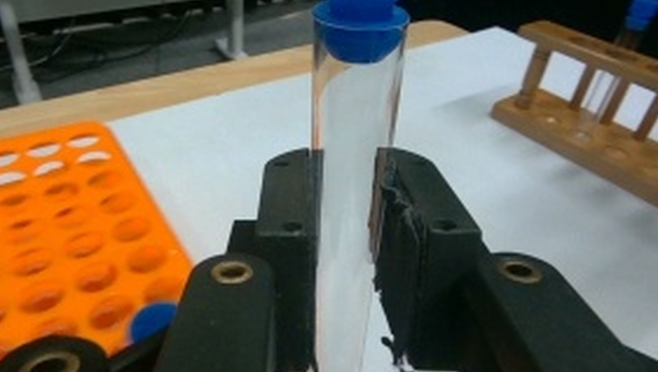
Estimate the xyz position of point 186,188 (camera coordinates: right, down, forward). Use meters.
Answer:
(-0.098, 0.002, 0.344)

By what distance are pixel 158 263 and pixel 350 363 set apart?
15.1cm

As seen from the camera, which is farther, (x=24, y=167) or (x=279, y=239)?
(x=24, y=167)

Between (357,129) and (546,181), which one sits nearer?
(357,129)

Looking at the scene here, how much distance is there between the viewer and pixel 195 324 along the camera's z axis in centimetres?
6.1

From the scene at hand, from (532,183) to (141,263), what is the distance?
29.3cm

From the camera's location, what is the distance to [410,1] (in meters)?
1.514

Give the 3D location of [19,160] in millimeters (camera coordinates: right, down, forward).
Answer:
(-174, -14, 275)

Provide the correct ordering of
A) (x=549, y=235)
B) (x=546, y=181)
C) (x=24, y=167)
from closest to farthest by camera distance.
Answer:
(x=24, y=167) < (x=549, y=235) < (x=546, y=181)

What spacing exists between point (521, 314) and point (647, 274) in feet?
1.038

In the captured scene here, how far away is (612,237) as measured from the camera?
1.152 ft

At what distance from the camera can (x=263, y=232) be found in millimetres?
78

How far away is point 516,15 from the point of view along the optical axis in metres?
1.248

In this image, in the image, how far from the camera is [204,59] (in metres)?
1.916

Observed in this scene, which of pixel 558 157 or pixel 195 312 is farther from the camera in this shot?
pixel 558 157

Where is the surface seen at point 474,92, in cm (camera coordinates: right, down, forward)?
(14.2, -9.2, 50.7)

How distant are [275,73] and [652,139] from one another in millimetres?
359

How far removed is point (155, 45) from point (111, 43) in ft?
0.576

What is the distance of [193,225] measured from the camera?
0.316 m

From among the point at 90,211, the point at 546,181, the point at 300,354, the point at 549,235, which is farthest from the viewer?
the point at 546,181

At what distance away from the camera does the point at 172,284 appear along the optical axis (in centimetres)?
22.1

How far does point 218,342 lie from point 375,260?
39 mm

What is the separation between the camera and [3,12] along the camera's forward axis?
1.390 metres
